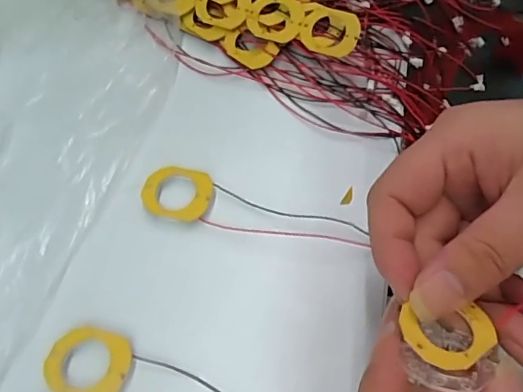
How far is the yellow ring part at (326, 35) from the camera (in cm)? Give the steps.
Opposite edges: (301, 23), (358, 40)
Actual size ≈ 3.9 cm
Size in pixels = √((358 - 301)² + (40 - 23)²) = 59 px
Focal length ≈ 510 px
Distance from the camera = focal length × actual size / size in pixels = 510 × 3.9 / 59 = 33.7 cm
